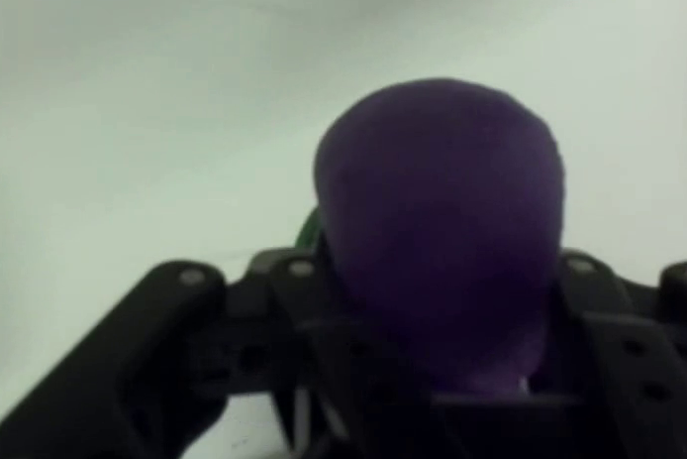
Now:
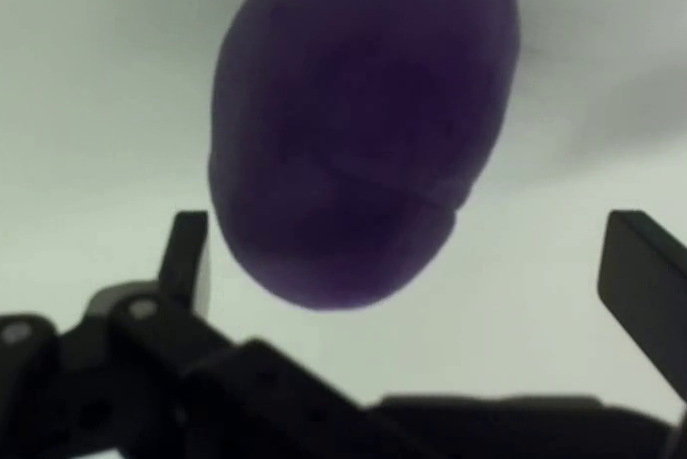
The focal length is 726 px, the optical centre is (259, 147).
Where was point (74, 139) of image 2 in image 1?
[125, 66]
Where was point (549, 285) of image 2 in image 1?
hidden
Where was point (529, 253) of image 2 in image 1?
hidden
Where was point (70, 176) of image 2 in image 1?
[122, 100]
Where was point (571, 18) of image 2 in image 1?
out of view
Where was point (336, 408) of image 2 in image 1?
on the gripper
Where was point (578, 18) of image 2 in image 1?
out of view
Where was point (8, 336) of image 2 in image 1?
on the gripper
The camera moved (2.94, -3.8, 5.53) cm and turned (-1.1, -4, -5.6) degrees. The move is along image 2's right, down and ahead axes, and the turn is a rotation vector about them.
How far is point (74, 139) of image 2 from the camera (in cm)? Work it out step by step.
Match in image 1: (125, 66)
Lens distortion: small
With the camera's turn undone = (125, 66) rotated by (1.1, 4, 5.6) degrees = (186, 43)
Disparity in x = 186 - 74 = 112 px
Pixels from centre = 186 - 259 = -73 px
Depth = (focal length * move right - pixels from centre * move ahead) / disparity = (726 * 2.94 - (-73) * 5.53) / 112 = (2134.44 - (-403.69)) / 112 = 2538.13 / 112 = 22.7 cm
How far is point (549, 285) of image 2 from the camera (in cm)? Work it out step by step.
Match in image 1: hidden, so can't triangulate
Depth by eye ~ 20.7 cm
